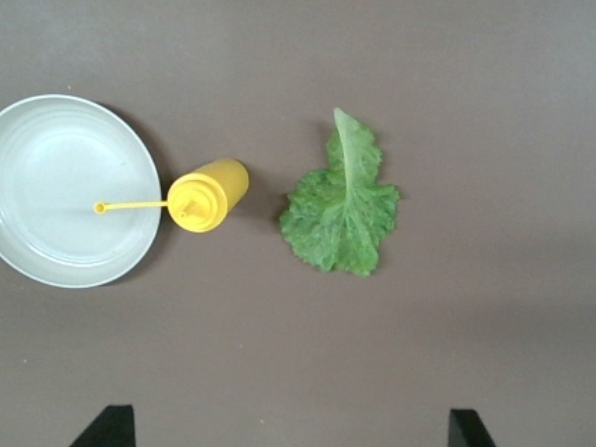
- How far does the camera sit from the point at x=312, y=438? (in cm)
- 62.0 cm
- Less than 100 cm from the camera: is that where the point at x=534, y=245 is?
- yes
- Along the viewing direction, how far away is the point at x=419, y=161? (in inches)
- 21.5 in
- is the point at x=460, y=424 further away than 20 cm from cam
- no
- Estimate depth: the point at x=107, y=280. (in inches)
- 22.5 in
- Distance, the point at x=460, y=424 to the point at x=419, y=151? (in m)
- 0.437 m
